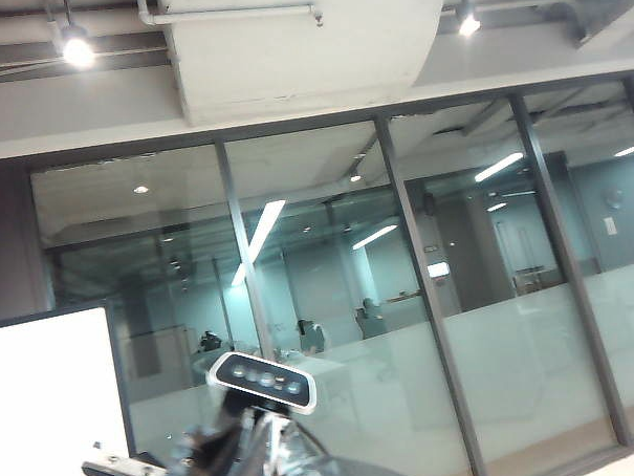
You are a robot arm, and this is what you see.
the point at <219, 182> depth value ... 3.29 m
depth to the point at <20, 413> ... 0.95 m
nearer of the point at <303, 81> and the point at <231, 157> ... The point at <303, 81>
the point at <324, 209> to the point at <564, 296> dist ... 1.79 m
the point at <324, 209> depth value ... 3.45 m
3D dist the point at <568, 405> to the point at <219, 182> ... 2.77 m
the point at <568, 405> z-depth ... 3.16 m
